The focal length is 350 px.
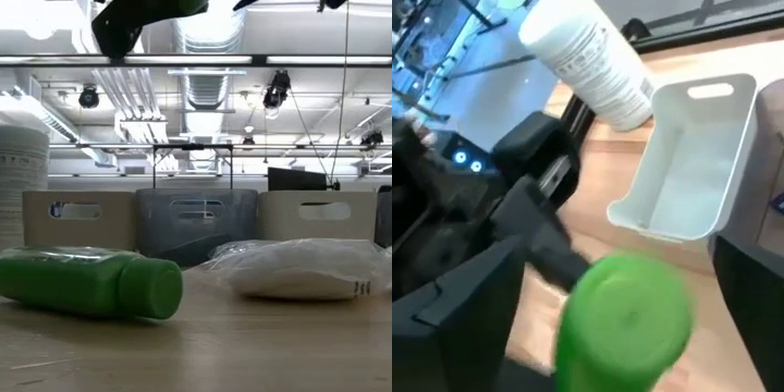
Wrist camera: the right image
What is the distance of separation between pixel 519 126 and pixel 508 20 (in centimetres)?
440.5

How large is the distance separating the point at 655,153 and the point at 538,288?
0.898ft

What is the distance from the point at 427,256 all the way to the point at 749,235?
317mm

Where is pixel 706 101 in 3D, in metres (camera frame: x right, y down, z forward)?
(0.148, -0.117, 0.440)

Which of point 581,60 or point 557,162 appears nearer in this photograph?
point 557,162

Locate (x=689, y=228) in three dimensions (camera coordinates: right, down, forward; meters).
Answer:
(0.123, 0.039, 0.427)

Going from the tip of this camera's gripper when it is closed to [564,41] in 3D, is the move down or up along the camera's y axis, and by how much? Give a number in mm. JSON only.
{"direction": "up", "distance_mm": 215}

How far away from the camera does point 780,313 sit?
8.1 centimetres

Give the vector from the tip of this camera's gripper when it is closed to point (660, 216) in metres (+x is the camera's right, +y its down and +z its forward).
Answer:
(0.082, 0.009, 0.352)

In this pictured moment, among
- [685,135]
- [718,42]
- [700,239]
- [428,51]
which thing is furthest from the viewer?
[428,51]

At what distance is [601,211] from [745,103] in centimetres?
24.8

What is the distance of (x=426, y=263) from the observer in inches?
6.08

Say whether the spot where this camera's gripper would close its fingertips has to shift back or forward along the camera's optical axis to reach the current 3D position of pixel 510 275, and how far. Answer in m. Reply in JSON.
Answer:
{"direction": "back", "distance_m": 0.017}

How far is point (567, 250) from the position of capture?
157 mm

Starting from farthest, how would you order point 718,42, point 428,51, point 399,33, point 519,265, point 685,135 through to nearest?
point 428,51, point 399,33, point 718,42, point 685,135, point 519,265

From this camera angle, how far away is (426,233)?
15.7cm

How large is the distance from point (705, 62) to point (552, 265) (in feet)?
1.613

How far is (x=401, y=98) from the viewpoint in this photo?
3.926 m

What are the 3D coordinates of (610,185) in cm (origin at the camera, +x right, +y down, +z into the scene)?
(3.5, -1.6, 55.6)

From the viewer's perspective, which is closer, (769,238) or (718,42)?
(769,238)

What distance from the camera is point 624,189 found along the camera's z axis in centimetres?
53.3

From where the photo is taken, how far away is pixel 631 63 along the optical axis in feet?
1.677

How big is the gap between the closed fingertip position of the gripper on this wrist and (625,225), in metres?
0.285

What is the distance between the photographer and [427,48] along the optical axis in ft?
13.121

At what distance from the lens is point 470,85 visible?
3.852 meters

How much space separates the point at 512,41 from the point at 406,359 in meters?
4.009

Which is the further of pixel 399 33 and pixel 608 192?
pixel 399 33
